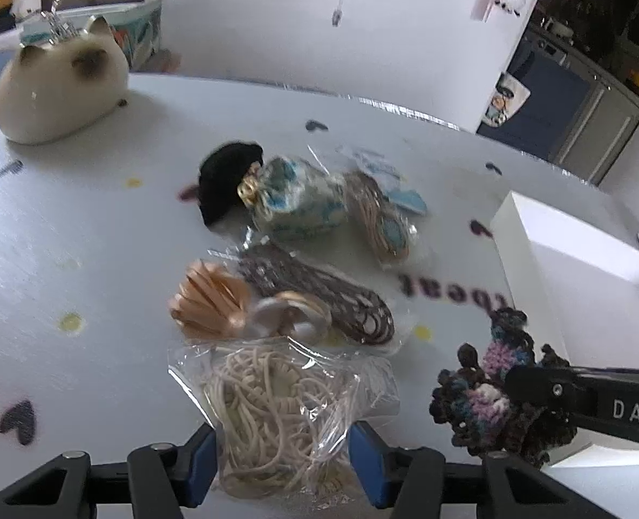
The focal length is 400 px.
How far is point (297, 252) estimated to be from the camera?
1.051ft

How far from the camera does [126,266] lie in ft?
0.901

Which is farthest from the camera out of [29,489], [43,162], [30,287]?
[43,162]

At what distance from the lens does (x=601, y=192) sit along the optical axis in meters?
0.632

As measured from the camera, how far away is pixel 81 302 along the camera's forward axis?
0.245 m

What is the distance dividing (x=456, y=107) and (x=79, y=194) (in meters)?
1.349

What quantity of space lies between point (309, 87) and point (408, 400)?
125.8cm

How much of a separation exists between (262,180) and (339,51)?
1.095 m

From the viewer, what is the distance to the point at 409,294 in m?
0.319

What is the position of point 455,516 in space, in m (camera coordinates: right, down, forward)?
(0.089, 0.154, 0.203)

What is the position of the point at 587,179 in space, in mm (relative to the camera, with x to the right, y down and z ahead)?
(1596, -557, 2002)

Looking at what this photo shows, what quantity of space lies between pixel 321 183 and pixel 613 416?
254 mm

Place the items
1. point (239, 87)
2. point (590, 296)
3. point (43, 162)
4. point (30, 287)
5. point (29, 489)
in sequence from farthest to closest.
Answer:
point (239, 87), point (590, 296), point (43, 162), point (30, 287), point (29, 489)

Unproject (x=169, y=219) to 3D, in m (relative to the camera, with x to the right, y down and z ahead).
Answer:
(-0.122, -0.036, 0.316)

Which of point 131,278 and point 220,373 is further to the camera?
point 131,278

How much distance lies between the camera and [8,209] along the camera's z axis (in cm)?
28.9

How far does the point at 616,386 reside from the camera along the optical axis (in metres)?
0.095

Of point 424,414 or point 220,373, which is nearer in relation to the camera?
point 220,373

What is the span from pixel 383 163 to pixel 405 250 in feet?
0.446

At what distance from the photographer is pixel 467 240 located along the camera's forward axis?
15.36 inches

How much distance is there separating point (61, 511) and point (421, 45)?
1.418 meters

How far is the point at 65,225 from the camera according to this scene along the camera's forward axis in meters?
0.289

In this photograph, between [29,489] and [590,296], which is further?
[590,296]
